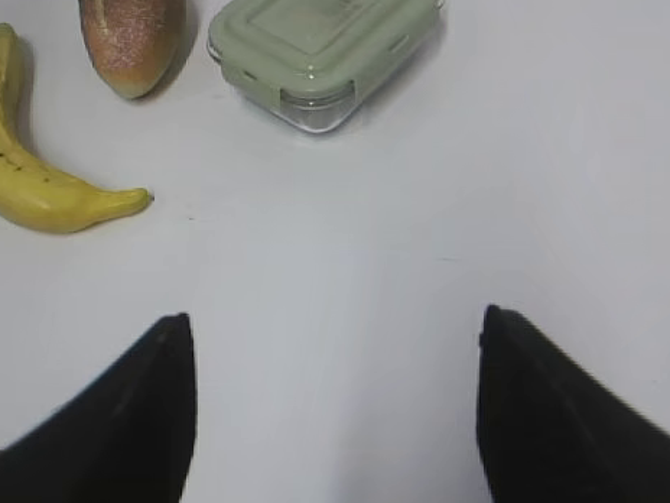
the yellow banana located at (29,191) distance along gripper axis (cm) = 26.8
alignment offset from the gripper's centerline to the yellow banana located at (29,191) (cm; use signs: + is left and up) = [16.4, -7.8]
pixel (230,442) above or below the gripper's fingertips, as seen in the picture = below
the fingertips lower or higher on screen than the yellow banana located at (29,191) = lower
